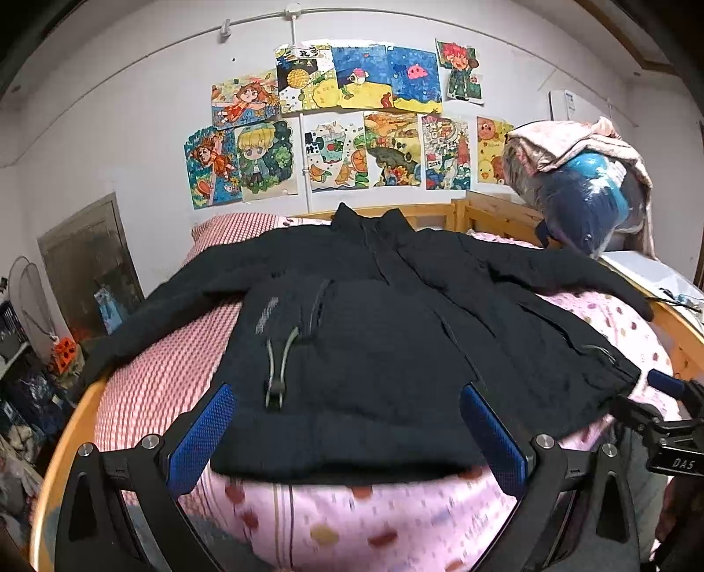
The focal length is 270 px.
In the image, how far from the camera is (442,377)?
19.7 cm

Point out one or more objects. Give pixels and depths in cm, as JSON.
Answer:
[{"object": "grey elastic drawcord", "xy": [283, 362], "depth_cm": 16.5}, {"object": "bed", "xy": [145, 379], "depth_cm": 25.4}, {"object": "black jacket", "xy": [374, 335], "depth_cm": 19.6}]

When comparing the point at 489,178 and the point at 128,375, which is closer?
the point at 128,375

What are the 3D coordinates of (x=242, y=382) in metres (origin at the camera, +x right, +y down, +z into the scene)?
(-0.067, 0.049, 0.159)

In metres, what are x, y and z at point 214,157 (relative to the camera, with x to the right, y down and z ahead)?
(-0.589, -0.658, 0.969)

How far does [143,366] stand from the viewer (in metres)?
0.274

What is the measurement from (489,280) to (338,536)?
49.7 centimetres

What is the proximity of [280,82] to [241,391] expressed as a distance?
48.94 inches

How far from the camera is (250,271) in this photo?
0.431 m

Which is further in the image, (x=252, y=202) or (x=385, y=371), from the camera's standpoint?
(x=252, y=202)

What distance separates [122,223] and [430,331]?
1.549 m

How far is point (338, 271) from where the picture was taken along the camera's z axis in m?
0.470

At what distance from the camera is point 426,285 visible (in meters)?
0.448

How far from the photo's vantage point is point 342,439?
136mm

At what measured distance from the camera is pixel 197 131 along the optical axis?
2.928ft

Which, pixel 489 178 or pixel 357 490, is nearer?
pixel 357 490

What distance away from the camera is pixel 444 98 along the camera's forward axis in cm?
95.0

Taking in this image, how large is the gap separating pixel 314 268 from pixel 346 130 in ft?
2.882
